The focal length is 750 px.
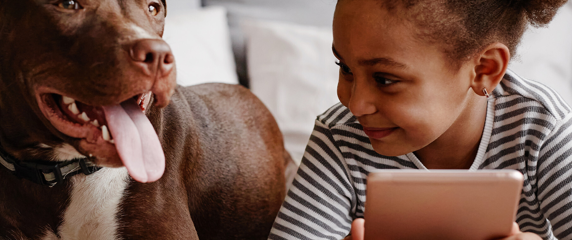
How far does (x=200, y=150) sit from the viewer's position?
1.77 meters

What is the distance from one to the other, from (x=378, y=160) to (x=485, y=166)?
218 mm

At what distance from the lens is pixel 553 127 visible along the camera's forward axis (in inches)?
60.4

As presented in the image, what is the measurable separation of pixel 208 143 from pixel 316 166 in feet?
1.01

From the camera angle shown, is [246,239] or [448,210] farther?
[246,239]

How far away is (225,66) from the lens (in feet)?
9.25

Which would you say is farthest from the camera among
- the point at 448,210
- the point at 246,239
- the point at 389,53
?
the point at 246,239

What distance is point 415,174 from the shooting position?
113 centimetres

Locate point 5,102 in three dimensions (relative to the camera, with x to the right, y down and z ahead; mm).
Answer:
(-548, -35, 1421)

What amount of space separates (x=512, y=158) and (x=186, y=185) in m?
0.69

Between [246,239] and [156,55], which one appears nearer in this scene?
[156,55]

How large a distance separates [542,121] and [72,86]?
3.01 ft

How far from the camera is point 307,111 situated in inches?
110

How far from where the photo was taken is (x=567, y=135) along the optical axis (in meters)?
1.53

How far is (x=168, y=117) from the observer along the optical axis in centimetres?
165

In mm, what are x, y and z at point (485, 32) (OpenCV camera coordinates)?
(378, -167, 1484)

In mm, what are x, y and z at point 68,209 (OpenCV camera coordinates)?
(-431, 178, 1457)

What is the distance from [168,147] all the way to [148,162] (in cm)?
30

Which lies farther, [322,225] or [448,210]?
[322,225]

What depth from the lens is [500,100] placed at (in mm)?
1653

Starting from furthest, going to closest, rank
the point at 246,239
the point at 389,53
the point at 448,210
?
the point at 246,239, the point at 389,53, the point at 448,210

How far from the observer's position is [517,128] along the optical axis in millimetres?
1581

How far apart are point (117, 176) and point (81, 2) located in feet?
1.16
